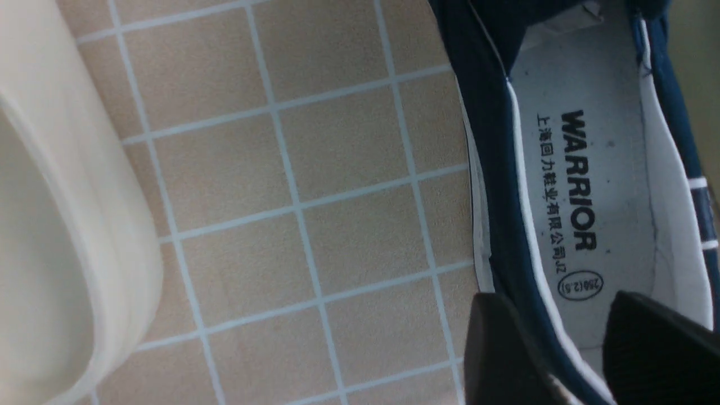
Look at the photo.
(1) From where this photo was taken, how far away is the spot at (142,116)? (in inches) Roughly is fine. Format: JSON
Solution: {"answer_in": 8}
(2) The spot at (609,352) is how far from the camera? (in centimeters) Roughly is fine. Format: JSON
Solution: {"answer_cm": 11}
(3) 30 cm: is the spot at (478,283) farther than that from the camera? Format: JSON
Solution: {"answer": false}
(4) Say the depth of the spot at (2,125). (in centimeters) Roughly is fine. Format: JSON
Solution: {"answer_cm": 17}
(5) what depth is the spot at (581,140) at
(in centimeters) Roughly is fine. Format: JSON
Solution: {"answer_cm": 20}
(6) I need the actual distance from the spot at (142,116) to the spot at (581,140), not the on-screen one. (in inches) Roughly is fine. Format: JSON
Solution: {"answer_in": 7}
